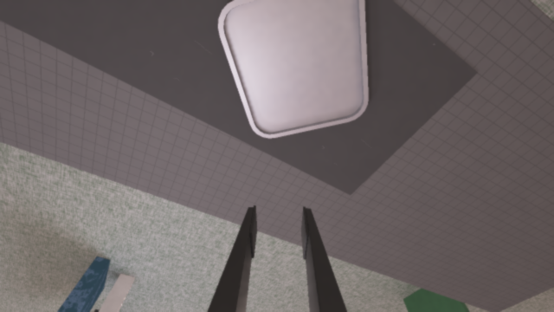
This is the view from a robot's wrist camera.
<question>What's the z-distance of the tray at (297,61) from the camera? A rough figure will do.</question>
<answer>The tray at (297,61) is at a depth of 0.31 m.</answer>
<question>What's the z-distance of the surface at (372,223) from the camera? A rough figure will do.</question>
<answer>The surface at (372,223) is at a depth of 0.49 m.</answer>
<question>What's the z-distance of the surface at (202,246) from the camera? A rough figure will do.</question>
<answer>The surface at (202,246) is at a depth of 1.76 m.</answer>
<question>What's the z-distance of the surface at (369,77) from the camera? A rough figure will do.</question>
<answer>The surface at (369,77) is at a depth of 0.33 m.</answer>
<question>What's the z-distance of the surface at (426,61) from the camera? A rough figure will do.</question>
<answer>The surface at (426,61) is at a depth of 0.31 m.</answer>
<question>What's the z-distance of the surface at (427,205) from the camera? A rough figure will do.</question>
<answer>The surface at (427,205) is at a depth of 0.46 m.</answer>
